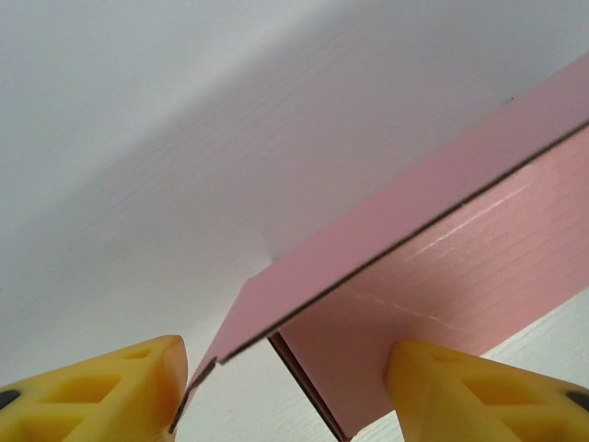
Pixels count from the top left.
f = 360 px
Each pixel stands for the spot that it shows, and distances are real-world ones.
The vector from the spot at column 197, row 154 to the spot at column 414, row 121 has a length of 11.7 cm.
The spot at column 162, row 378 and the spot at column 51, row 369 are 16.0 cm apart.
Of the spot at column 305, row 331 and the spot at column 197, row 154, the camera is closer to the spot at column 305, row 331.
Between the spot at column 243, row 101 and the spot at column 305, row 331, the distance is 13.9 cm.
The distance between the lens and the spot at column 51, row 369 is 19.2 cm.
Between the spot at column 162, row 378 and the spot at column 414, row 121, the greater distance from the camera belongs to the spot at column 414, row 121.
The spot at column 243, row 101 is at a depth of 19.2 cm.
The camera is separated from the spot at column 566, row 67 by 18.4 cm.
